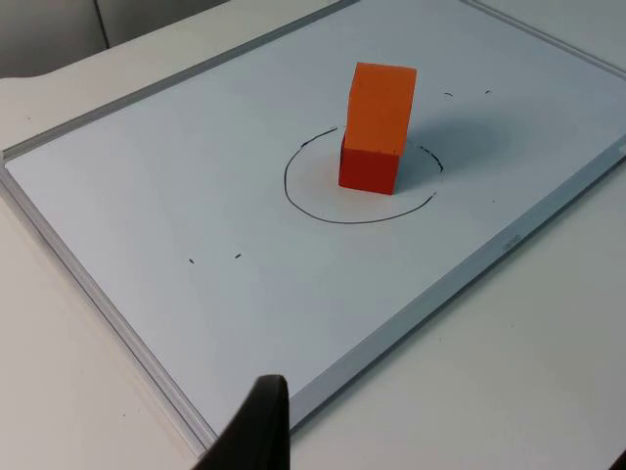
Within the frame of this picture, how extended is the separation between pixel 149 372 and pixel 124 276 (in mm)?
90

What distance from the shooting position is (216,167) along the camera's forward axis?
55.7 cm

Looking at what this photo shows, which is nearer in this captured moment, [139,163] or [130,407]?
[130,407]

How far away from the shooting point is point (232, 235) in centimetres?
50.3

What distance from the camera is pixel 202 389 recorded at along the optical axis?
41.4 cm

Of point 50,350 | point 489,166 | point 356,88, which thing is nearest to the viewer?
point 50,350

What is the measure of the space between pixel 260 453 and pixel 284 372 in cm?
34.5

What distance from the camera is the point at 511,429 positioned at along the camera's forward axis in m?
0.401

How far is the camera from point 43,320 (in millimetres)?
456

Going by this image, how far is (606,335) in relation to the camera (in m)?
0.448

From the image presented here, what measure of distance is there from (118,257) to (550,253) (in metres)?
0.354

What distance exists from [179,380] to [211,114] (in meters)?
0.299

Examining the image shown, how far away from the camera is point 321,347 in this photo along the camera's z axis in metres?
0.435

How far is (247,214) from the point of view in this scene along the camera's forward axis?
1.697 ft

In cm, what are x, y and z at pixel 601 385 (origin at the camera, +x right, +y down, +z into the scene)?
(19.9, 9.7, 42.2)

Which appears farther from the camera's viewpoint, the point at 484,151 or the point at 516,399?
the point at 484,151

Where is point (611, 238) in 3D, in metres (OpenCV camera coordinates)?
(0.249, -0.006, 0.510)

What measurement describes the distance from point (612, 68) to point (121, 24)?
59.0cm

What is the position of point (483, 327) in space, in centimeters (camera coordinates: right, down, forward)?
(12.6, 6.1, 45.2)

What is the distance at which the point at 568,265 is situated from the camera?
19.32 inches

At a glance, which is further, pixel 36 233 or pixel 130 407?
pixel 36 233

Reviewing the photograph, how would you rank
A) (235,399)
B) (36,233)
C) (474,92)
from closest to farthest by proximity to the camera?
1. (235,399)
2. (36,233)
3. (474,92)

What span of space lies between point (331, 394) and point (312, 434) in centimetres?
2.9
